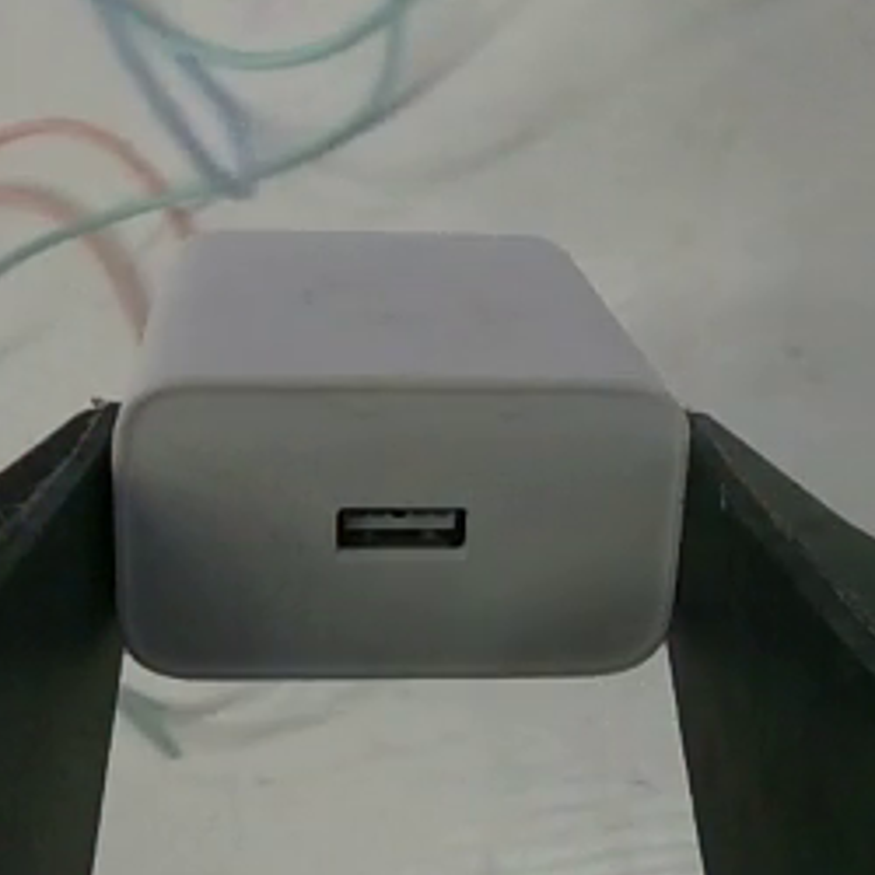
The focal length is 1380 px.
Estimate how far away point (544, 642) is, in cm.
12.9
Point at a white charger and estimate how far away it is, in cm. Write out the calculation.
Position in the image: (404, 456)
Edges: (117, 455), (684, 455)
Span in pixels = 684 − 117 = 567 px
True span ≈ 5.2 cm
Distance from the camera = focal length × true span ÷ span in pixels = 1380 × 5.2 ÷ 567 = 12.7 cm
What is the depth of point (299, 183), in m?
0.298
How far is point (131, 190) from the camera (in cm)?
32.6
